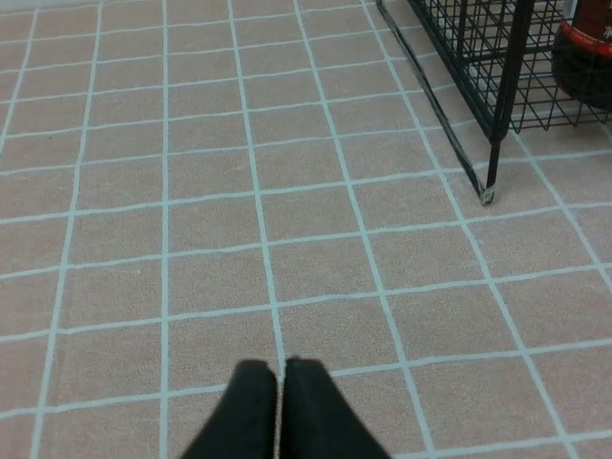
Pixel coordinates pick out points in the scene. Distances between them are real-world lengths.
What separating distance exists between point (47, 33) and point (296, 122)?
0.222 m

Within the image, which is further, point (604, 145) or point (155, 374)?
point (604, 145)

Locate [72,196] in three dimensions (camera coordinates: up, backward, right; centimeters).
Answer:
(1.8, -38.4, -12.7)

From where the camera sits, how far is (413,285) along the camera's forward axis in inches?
13.07

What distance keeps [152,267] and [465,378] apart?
15.3 cm

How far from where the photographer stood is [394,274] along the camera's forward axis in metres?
0.337

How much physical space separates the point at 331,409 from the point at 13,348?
250mm

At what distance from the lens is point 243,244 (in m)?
0.353

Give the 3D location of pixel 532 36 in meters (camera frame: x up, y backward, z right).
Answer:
(0.123, -0.470, 0.144)

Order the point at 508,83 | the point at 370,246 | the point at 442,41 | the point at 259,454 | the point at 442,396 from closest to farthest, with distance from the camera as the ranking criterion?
1. the point at 259,454
2. the point at 442,396
3. the point at 508,83
4. the point at 370,246
5. the point at 442,41

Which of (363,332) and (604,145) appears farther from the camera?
(604,145)

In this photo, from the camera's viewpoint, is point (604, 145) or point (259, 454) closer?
point (259, 454)

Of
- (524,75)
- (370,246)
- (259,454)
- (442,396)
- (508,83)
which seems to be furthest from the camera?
(524,75)

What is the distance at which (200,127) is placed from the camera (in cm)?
43.0

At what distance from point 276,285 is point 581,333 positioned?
0.132 m

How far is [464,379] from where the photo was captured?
293 mm

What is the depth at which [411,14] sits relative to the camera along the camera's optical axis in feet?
1.720

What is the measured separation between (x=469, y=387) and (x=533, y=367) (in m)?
0.029

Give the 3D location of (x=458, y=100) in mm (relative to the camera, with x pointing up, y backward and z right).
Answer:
(78, -441, 92)

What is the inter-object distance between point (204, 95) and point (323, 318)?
199 millimetres

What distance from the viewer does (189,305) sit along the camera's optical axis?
32.5 centimetres

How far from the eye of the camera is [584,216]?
365 mm

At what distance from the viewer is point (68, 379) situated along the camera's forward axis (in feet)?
0.969
